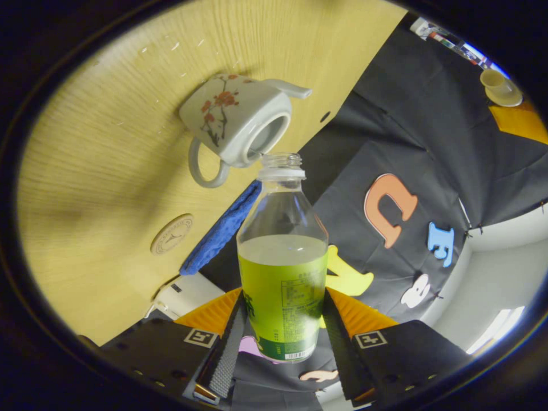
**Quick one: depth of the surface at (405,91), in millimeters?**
512 mm.

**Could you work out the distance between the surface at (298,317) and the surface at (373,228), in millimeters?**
746 mm.

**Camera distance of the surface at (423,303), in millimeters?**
725 mm.

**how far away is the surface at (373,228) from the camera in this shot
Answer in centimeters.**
71.0 cm.

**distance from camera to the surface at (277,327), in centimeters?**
9.4 cm.

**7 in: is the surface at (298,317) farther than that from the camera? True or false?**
False.

